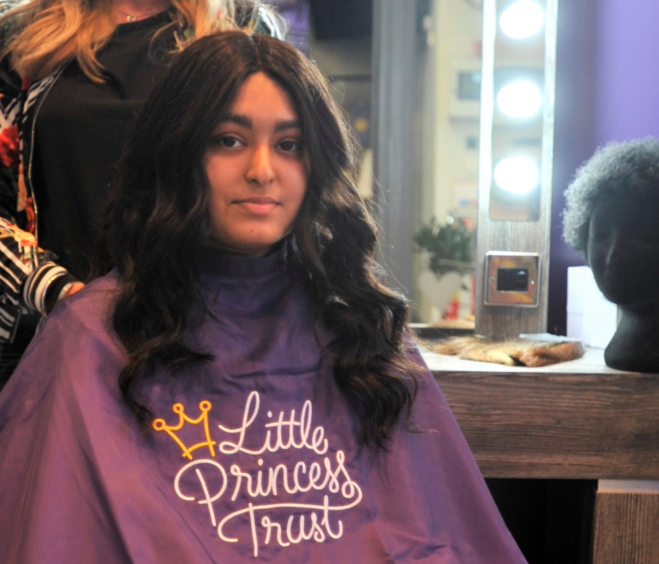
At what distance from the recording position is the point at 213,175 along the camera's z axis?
1.26 meters

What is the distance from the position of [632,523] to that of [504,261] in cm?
57

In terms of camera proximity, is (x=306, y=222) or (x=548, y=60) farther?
(x=548, y=60)

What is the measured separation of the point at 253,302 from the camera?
1.34 m

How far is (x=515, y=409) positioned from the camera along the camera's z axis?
1.97m

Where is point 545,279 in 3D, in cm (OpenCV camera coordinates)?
(42, -1, 231)

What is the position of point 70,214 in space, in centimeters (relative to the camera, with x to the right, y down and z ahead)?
(-34, -9, 154)

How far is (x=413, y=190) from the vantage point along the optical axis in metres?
2.30

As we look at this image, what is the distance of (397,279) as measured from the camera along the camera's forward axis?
2297mm

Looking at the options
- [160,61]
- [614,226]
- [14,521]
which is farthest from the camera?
[614,226]

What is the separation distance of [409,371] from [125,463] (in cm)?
35

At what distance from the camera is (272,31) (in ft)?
5.40

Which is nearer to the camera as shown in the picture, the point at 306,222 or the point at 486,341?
the point at 306,222

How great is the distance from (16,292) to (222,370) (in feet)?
1.02

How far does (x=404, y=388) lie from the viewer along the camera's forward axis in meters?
1.33

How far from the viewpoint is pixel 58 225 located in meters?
1.54

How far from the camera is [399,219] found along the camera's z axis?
90.7 inches

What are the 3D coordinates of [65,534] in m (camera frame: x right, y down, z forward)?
(-0.26, 0.24, 1.13)

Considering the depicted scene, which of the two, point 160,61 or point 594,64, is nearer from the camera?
point 160,61

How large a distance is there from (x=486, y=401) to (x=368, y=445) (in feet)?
2.30

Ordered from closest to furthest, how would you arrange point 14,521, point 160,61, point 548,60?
1. point 14,521
2. point 160,61
3. point 548,60

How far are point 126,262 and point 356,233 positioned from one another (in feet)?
0.86

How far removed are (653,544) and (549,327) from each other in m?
0.53
